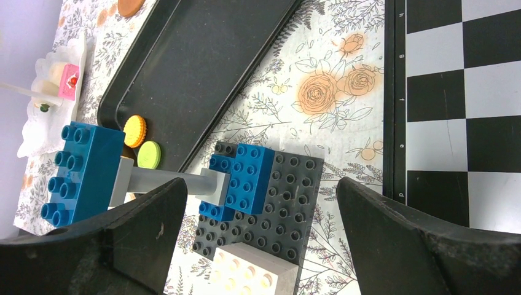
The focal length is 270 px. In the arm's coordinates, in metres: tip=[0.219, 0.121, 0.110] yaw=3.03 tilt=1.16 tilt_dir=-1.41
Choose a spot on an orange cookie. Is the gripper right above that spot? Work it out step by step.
Orange cookie: pixel (134, 129)
Spot straight below the gripper: (327, 191)
Error right in the picture ≈ -0.282 m
Error up in the picture ≈ 0.100 m
Picture right, in the arm's axes = (cos(yaw), sin(yaw)) = (cos(3.03), sin(3.03)) = (-0.994, 0.111)
Picture up, in the arm's axes = (-sin(yaw), cos(yaw)) = (-0.111, -0.994)
Move = error right · picture right + error up · picture up = -0.282 · (-0.994, 0.111) + 0.100 · (-0.111, -0.994) = (0.269, -0.131) m
Goal = tip + move = (0.219, 0.121) + (0.269, -0.131) = (0.488, -0.010) m
Distance to move = √(0.269² + (-0.131)²) = 0.299 m
Lined up (within 0.02 m)? 0.299 ≥ 0.02, so no
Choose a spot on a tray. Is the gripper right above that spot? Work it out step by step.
Tray: pixel (203, 42)
Spot straight below the gripper: (327, 191)
Error right in the picture ≈ -0.162 m
Error up in the picture ≈ 0.207 m
Picture right, in the arm's axes = (cos(yaw), sin(yaw)) = (cos(3.03), sin(3.03)) = (-0.994, 0.111)
Picture up, in the arm's axes = (-sin(yaw), cos(yaw)) = (-0.111, -0.994)
Move = error right · picture right + error up · picture up = -0.162 · (-0.994, 0.111) + 0.207 · (-0.111, -0.994) = (0.138, -0.224) m
Goal = tip + move = (0.219, 0.121) + (0.138, -0.224) = (0.357, -0.103) m
Distance to move = √(0.138² + (-0.224)²) = 0.263 m
Lined up (within 0.02 m)? 0.263 ≥ 0.02, so no
